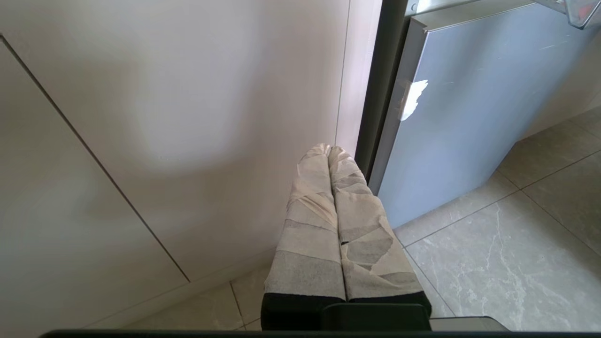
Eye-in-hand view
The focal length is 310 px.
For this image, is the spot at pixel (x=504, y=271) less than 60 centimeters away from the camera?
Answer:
No
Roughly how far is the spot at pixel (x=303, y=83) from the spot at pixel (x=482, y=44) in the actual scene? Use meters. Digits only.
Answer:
0.347
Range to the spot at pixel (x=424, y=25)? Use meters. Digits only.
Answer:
0.495
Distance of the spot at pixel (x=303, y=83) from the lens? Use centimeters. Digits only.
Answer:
53.2
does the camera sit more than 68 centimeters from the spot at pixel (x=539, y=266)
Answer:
Yes
